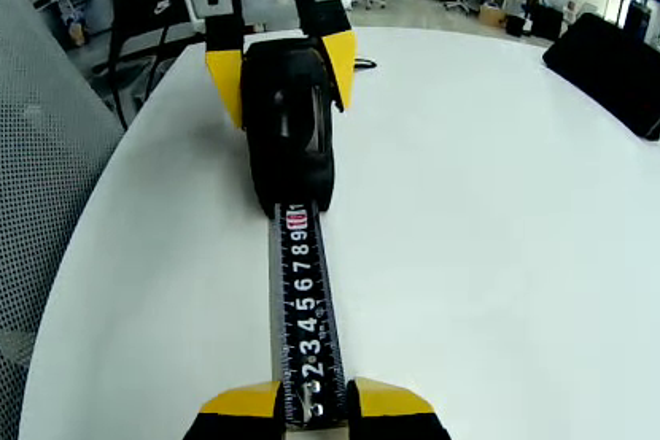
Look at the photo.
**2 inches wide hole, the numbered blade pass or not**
yep

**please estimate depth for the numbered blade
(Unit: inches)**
approximately 5.0 inches

